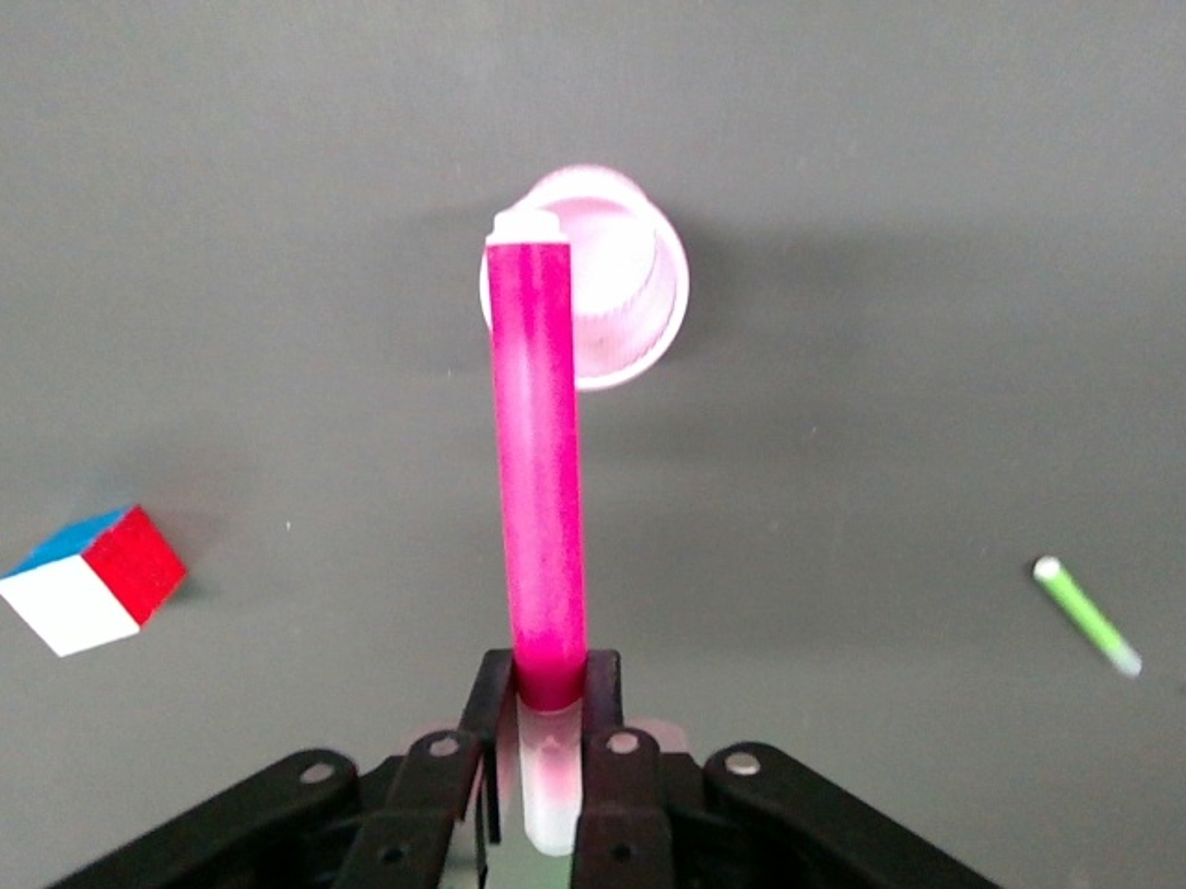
estimated depth of the green marker @ 1051,575 (m): 0.490
the pink marker @ 529,260 width, estimated (m): 0.015
physical length of the pink marker @ 529,260 (m): 0.099
distance from the green marker @ 1051,575 to the pink marker @ 529,260 (m): 0.501
the pink marker @ 529,260 camera range (m): 0.127
